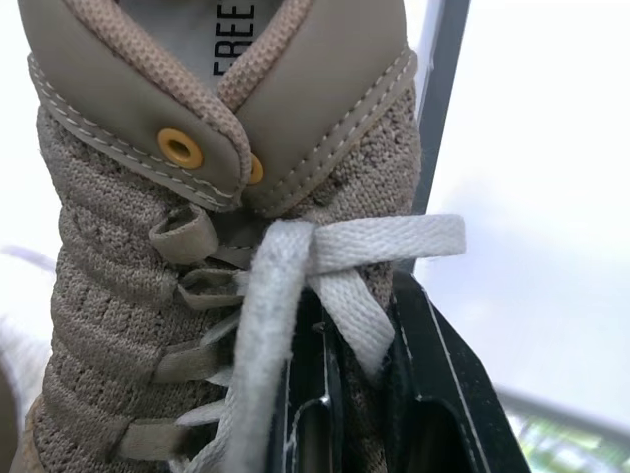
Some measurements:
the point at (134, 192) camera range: 7.5 cm
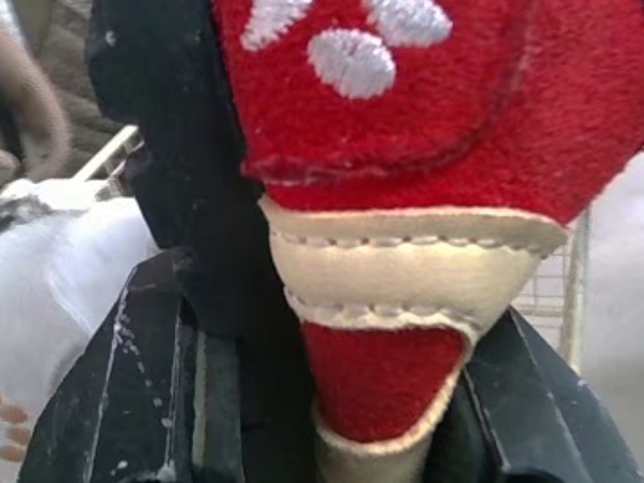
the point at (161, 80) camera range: 6.1 cm
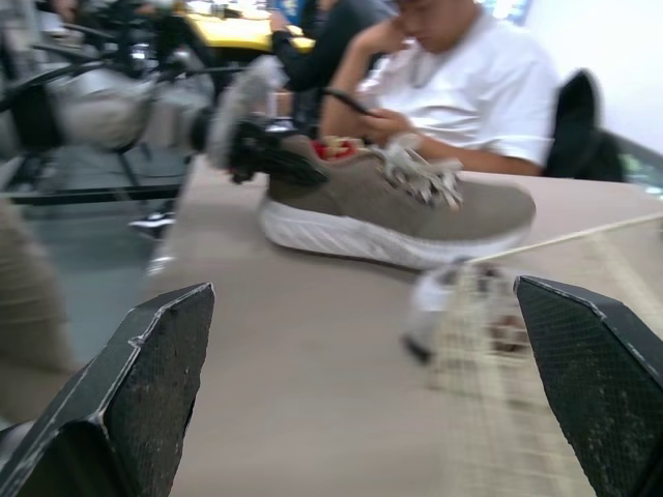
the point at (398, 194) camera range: 38.7 cm
